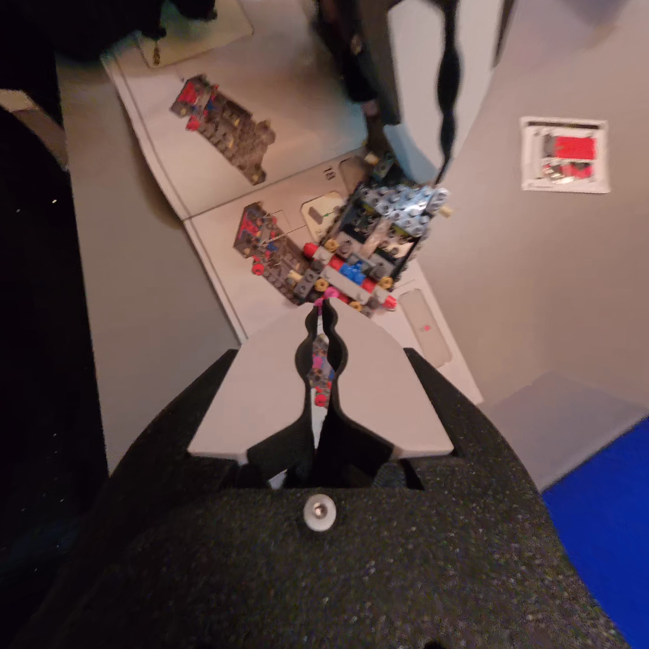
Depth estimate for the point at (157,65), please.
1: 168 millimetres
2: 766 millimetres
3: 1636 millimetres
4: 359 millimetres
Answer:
1
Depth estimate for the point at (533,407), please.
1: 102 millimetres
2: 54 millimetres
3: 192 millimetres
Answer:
3
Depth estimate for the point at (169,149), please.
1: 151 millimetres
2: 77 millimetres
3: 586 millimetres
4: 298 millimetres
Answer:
1
